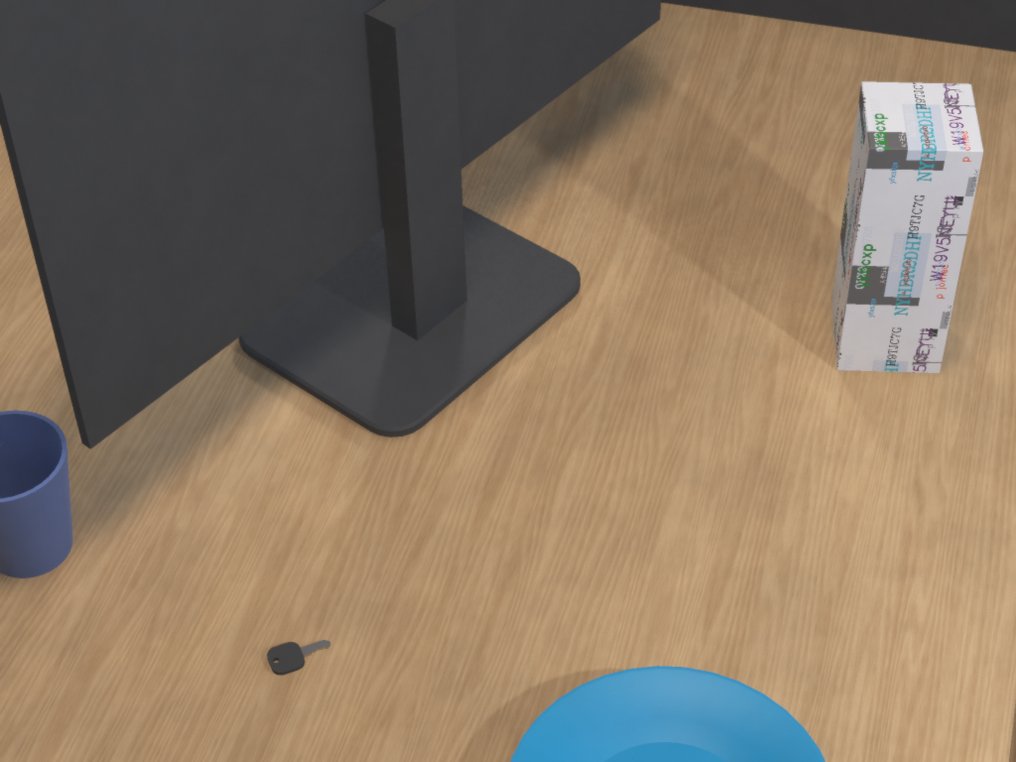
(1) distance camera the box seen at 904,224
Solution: About 4.2 feet from the camera.
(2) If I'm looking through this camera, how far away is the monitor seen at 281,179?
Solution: Looks like 4.0 feet.
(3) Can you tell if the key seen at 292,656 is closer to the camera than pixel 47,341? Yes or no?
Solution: Yes.
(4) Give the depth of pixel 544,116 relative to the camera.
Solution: 5.2 feet or so.
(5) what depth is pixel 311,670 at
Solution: Somewhere near 3.9 feet.
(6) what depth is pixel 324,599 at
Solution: 4.0 feet.
